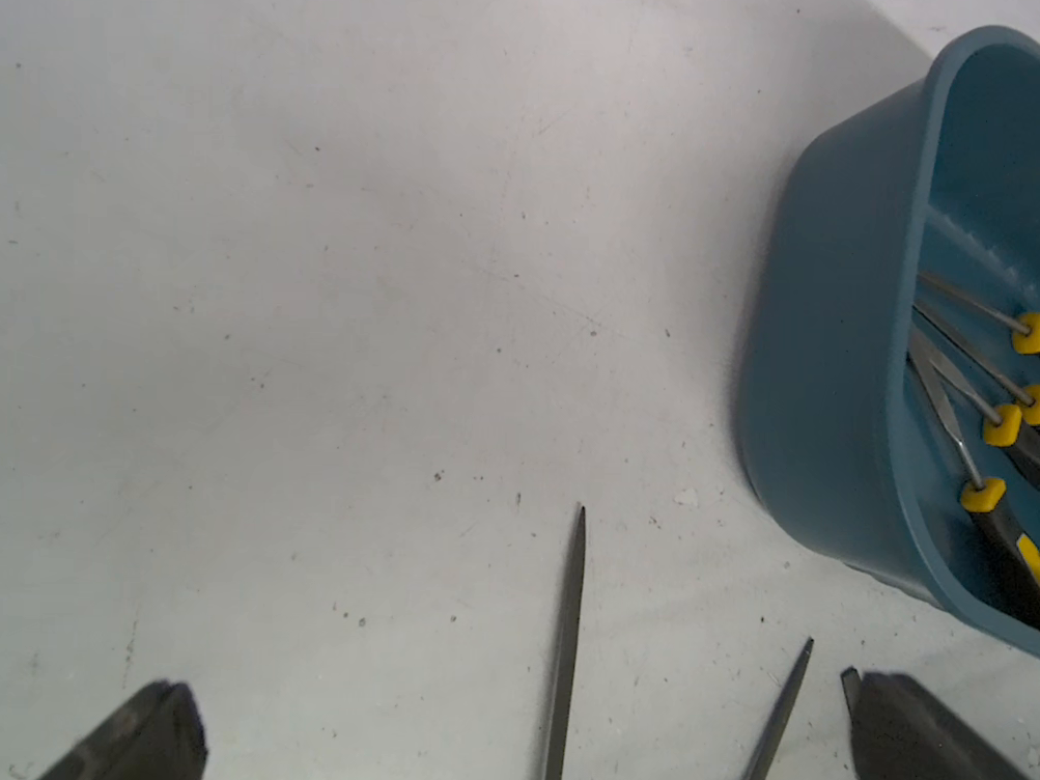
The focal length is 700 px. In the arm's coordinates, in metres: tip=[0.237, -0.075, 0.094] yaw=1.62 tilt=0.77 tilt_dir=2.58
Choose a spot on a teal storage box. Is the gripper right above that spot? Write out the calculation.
Teal storage box: at (980, 180)
Spot straight below the gripper: (332, 580)
Offset right in the image ~ 0.234 m
Offset up in the image ~ 0.119 m
Image right, in the arm's axes = (cos(yaw), sin(yaw)) = (cos(1.62), sin(1.62)) = (-0.049, 0.999)
Image up, in the arm's axes = (-sin(yaw), cos(yaw)) = (-0.999, -0.049)
Move = offset right * image right + offset up * image up = 0.234 * (-0.049, 0.999) + 0.119 * (-0.999, -0.049) = (-0.130, 0.228) m
New position = tip + move = (0.237, -0.075) + (-0.130, 0.228) = (0.107, 0.153) m
Distance to move = sqrt((-0.130)**2 + 0.228**2) = 0.262 m
Lined up (within 0.02 m)? 0.262 >= 0.02, so no
